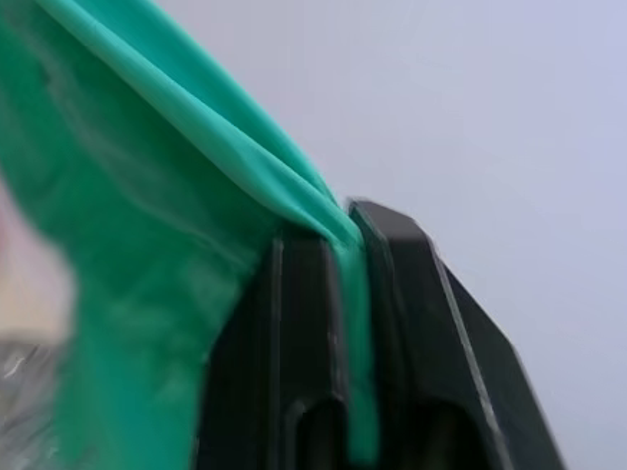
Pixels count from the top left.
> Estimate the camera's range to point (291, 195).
Roughly 7.8 centimetres.
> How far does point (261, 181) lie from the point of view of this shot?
Roughly 7.7 centimetres.
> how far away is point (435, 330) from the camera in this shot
Roughly 6.6 centimetres.
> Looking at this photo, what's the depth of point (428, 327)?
Roughly 6.6 centimetres.
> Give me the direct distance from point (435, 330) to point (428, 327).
Roughly 0.1 centimetres.
